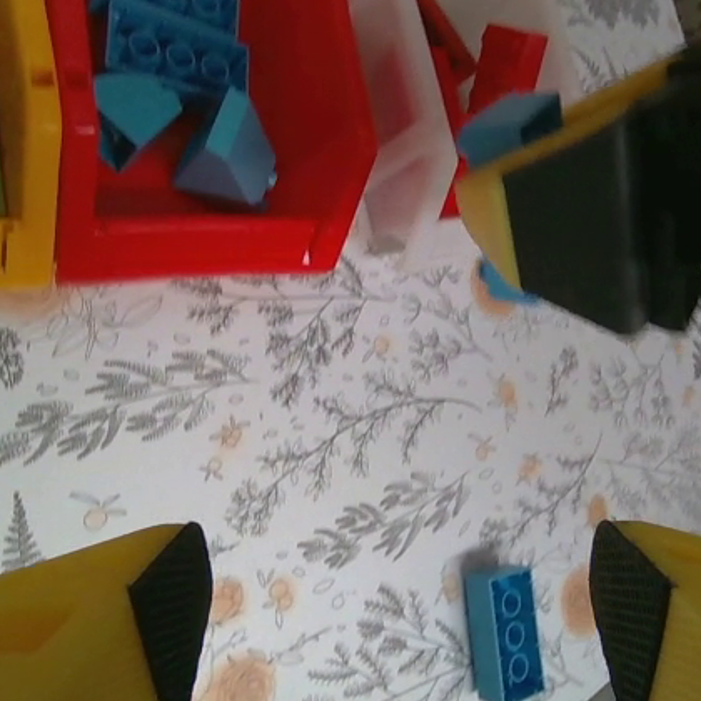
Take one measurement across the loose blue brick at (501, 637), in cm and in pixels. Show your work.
True size ≈ 3.8 cm
Edges: (469, 641), (537, 633)
Size in pixels = √((537 - 469)² + (641 - 633)²) = 68 px
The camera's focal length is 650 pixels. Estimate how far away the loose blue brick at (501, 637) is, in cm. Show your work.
Distance = focal length · true size / size in pixels = 650 · 3.8 / 68 = 36.3 cm
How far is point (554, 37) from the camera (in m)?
0.36
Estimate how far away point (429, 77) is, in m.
0.30
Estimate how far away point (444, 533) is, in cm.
35.1
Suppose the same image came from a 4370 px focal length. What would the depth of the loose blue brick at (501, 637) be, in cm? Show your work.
Distance = focal length · true size / size in pixels = 4370 · 3.8 / 68 = 244.2 cm
